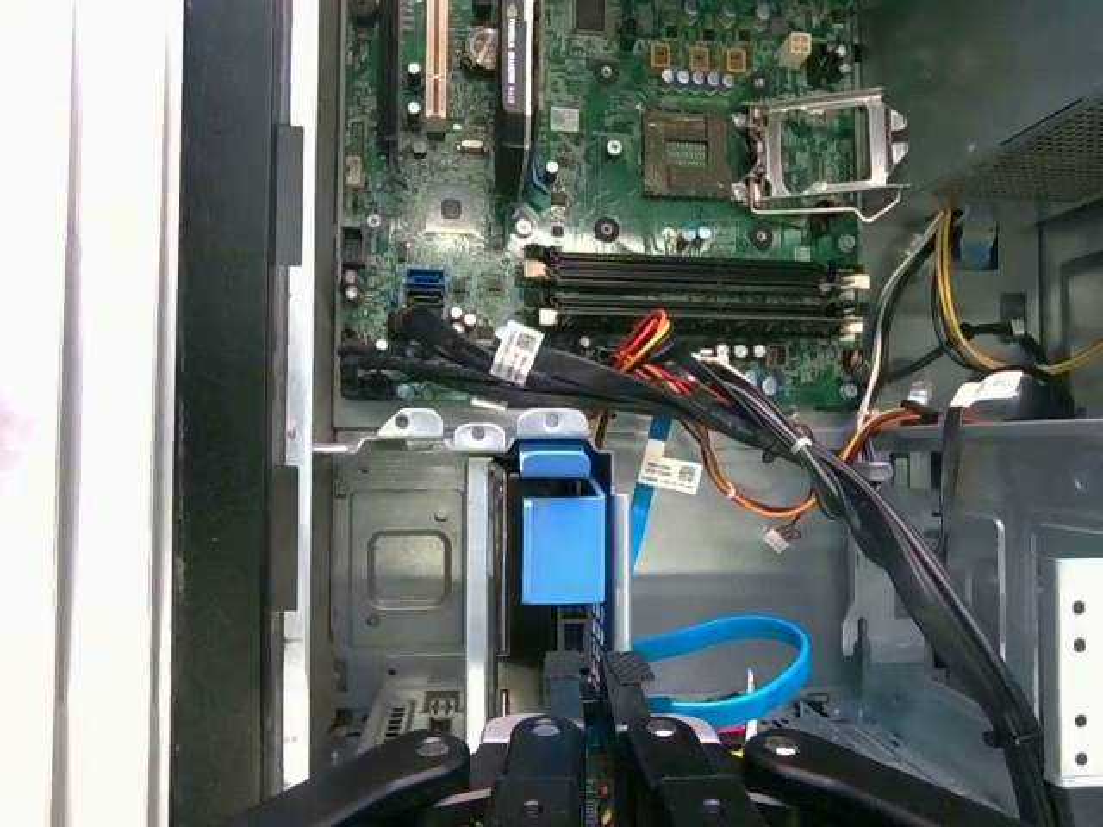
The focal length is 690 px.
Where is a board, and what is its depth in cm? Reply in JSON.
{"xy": [426, 205], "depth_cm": 30.6}
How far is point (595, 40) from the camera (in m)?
0.320
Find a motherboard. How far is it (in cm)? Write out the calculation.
Position in the image: (557, 155)
Edge pixels: (342, 205), (845, 205)
Span in pixels = 845 - 342 = 503 px
Actual span: about 23.1 cm
Distance from the camera = focal length * actual span / span in pixels = 690 * 23.1 / 503 = 31.7 cm
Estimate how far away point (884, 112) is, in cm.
30.8
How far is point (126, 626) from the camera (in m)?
0.304
